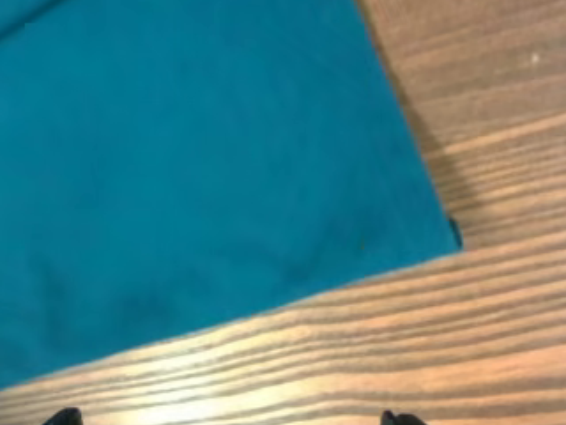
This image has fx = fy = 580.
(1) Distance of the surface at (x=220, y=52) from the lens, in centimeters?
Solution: about 28.4 centimetres
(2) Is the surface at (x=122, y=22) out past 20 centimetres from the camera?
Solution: yes
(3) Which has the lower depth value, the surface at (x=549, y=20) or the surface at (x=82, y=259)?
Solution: the surface at (x=549, y=20)
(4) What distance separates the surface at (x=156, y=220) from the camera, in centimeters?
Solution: about 31.2 centimetres
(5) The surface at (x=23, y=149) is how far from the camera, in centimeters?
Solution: about 32.3 centimetres
